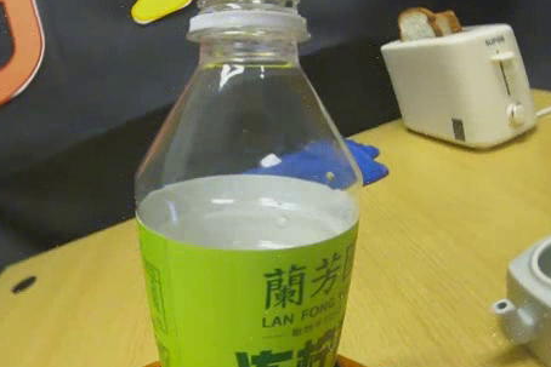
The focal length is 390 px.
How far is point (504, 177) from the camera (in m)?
0.33
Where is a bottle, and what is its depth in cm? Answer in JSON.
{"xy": [250, 178], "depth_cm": 8.6}
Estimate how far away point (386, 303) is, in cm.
24.8
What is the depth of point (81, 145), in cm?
60.0
